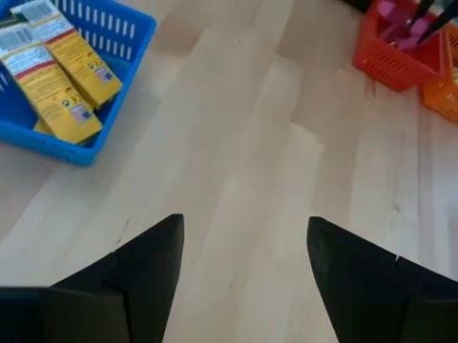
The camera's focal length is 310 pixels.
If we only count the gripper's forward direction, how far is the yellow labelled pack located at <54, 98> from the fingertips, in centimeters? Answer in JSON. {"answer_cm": 14.5}
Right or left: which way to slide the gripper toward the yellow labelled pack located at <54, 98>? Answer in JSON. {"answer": "left"}
